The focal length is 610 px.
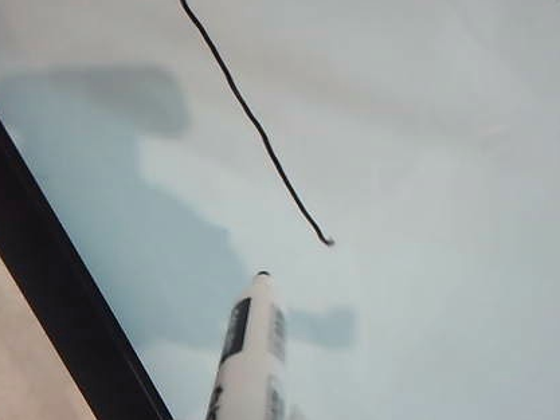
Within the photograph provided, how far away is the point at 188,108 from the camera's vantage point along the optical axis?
247 mm

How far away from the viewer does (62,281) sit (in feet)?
1.127

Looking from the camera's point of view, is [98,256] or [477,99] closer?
[477,99]

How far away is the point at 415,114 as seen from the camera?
0.190 meters

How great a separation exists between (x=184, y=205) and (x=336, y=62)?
0.105 m

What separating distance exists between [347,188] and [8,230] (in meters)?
0.210

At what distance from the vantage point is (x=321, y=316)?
0.804 feet

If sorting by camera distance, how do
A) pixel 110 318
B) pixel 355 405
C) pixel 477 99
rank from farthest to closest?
pixel 110 318 → pixel 355 405 → pixel 477 99

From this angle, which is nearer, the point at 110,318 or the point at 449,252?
the point at 449,252

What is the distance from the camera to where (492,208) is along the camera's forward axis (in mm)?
186

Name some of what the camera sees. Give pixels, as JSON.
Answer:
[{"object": "pen", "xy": [246, 413]}]

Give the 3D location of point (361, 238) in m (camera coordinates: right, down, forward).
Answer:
(0.030, 0.010, 0.220)

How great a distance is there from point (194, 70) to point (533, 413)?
174 mm

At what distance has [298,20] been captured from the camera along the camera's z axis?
200 millimetres

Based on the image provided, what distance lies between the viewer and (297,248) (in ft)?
0.786

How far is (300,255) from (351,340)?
0.039 metres

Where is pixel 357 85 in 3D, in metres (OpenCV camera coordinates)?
(0.025, -0.041, 0.198)

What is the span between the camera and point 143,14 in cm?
24.3
